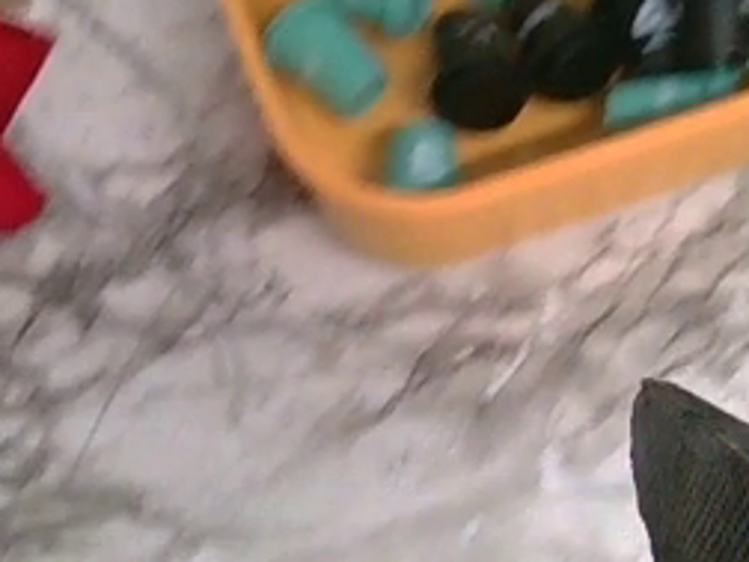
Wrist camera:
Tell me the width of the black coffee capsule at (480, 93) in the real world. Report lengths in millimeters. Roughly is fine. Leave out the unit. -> 30
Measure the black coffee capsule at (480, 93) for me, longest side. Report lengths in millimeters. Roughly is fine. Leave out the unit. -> 44
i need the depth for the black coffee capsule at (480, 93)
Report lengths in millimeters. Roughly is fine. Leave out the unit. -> 414
